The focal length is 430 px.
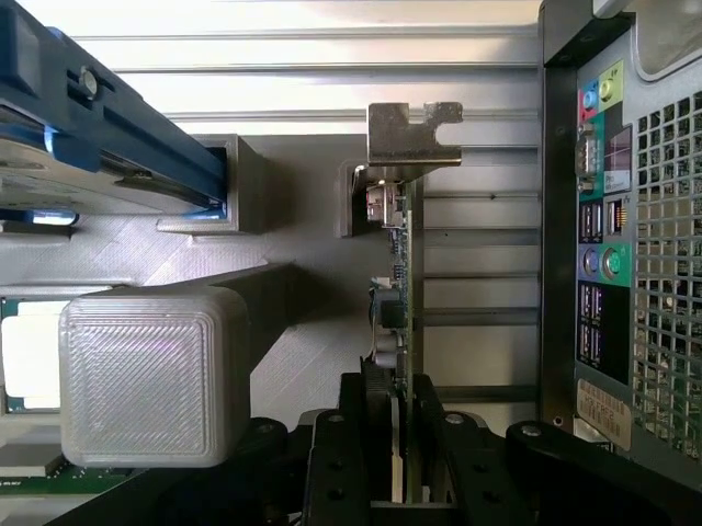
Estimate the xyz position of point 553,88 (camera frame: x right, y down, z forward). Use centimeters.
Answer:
(9.1, -8.1, 19.2)

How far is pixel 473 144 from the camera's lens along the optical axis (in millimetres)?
211

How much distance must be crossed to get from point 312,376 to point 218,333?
0.146m

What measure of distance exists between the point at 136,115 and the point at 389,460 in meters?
0.114

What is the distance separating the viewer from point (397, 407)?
0.127 m

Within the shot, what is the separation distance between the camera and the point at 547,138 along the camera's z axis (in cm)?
19.3

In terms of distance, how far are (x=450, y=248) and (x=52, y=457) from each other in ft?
0.688

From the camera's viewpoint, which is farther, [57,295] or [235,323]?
[57,295]

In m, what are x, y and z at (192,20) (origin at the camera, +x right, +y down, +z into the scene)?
(-0.078, -0.122, 0.211)

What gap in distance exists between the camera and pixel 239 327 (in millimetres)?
77

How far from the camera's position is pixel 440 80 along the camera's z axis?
0.210 m

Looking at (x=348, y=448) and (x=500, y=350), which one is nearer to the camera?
(x=348, y=448)

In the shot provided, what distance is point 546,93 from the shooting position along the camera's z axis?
0.192 metres

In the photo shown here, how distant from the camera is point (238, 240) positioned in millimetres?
208

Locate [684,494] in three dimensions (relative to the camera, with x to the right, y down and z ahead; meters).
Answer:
(0.060, 0.041, 0.077)

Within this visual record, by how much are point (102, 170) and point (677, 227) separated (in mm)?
168

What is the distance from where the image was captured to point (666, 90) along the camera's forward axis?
0.140 meters

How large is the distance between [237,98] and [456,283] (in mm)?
142

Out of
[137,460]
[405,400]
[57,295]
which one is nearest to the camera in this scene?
[137,460]

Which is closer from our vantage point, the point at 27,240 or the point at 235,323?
the point at 235,323

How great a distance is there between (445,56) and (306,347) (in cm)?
15.8

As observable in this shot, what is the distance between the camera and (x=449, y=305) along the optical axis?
0.215 m

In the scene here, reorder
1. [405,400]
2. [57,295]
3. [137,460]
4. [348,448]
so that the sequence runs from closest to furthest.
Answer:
1. [137,460]
2. [348,448]
3. [405,400]
4. [57,295]
